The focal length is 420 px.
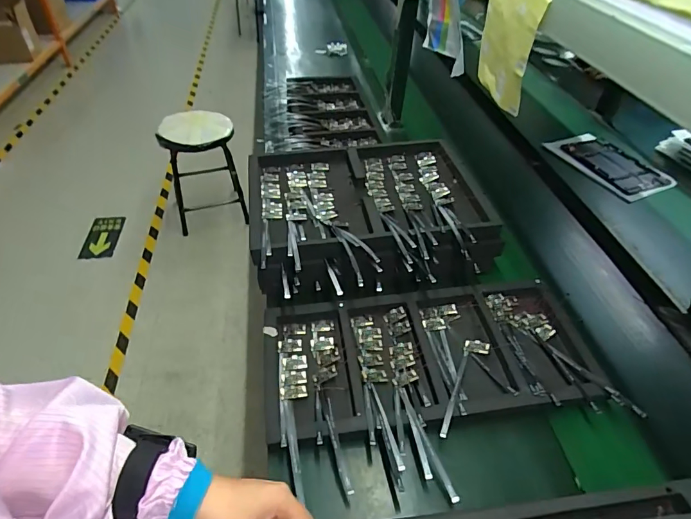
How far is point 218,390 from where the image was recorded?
4.638ft

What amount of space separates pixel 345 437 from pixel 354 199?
44.5cm

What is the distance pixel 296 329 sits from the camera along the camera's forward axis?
2.260 ft

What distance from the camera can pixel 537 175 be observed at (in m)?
1.16

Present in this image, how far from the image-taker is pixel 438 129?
1.24m

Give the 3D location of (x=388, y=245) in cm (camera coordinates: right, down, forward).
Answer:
(7.4, -2.5, 72.2)

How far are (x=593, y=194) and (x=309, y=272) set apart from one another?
2.640ft

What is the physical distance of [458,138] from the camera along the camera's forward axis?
124.1 centimetres

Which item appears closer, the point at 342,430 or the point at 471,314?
the point at 342,430

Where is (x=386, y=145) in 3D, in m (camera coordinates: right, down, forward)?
(0.092, -0.257, 0.941)

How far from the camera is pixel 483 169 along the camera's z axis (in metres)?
1.24

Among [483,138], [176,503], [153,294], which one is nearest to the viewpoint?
[176,503]

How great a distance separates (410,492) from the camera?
20.91 inches

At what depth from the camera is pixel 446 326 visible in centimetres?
69.9

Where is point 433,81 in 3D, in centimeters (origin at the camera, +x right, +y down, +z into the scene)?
(24.1, -49.1, 114.9)

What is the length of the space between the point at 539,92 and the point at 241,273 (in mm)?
1277

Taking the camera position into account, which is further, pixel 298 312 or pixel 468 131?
pixel 468 131

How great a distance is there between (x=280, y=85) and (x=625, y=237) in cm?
99.4

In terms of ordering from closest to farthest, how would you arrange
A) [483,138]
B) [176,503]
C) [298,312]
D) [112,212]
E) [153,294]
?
[176,503] < [298,312] < [483,138] < [153,294] < [112,212]

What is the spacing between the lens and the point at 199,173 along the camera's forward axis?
6.626 feet

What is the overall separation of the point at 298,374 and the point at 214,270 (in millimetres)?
1244

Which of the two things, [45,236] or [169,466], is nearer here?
[169,466]

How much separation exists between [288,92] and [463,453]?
41.41 inches
